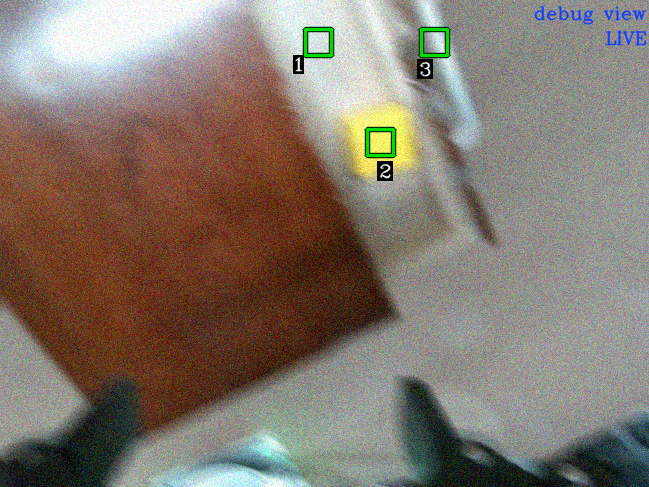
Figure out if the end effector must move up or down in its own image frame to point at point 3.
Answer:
up
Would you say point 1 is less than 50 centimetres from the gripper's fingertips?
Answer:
Yes
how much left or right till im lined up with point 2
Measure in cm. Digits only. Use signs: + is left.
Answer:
-8.0
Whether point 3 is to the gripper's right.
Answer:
Yes
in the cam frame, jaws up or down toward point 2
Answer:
up
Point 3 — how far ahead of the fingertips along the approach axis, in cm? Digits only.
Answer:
21.6
